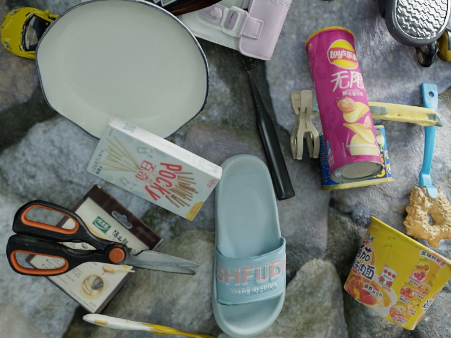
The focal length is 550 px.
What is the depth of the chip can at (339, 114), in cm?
74.6
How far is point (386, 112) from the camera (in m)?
0.814
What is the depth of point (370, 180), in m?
0.768
